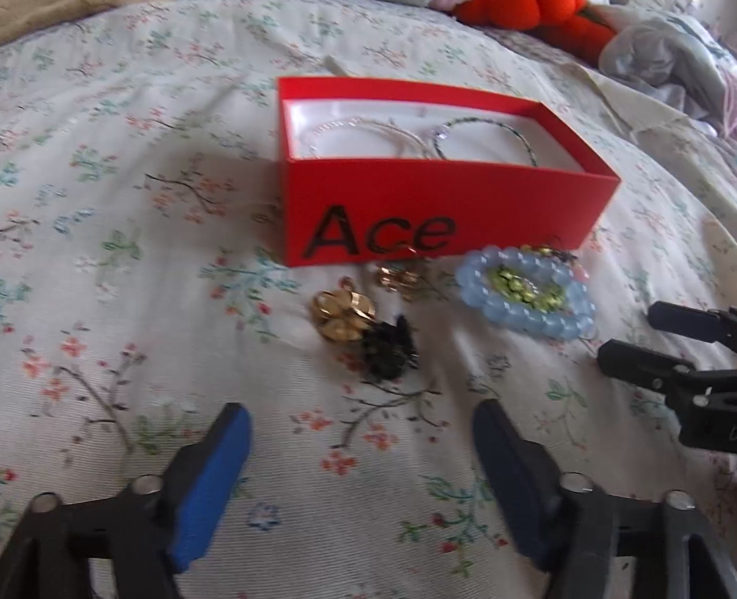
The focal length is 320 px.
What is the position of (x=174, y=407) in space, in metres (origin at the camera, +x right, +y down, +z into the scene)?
(-0.069, 0.038, 0.119)

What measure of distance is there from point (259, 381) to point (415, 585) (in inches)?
3.53

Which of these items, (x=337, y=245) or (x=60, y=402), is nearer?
(x=60, y=402)

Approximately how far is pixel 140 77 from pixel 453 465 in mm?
417

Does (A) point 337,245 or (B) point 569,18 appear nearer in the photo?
(A) point 337,245

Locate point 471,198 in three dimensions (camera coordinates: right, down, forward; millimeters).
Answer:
(46, -45, 163)

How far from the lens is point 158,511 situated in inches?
2.43

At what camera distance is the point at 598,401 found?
144 mm

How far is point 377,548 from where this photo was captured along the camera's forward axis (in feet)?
0.331

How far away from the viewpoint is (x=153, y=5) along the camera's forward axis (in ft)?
1.034

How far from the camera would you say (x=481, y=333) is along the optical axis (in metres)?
0.162

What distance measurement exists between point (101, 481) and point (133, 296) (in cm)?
8.0

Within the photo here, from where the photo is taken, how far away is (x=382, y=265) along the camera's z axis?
0.185 meters

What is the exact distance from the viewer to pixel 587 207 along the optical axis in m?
0.182

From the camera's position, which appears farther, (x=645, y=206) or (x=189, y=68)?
(x=189, y=68)

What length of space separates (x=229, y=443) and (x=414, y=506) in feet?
0.209

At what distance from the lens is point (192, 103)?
249mm

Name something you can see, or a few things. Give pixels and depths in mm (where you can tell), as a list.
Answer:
- dark beaded bracelet [483,131]
- gold flower-shaped ring [343,313]
- pearly bracelet [364,133]
- red cardboard box [431,201]: 160 mm
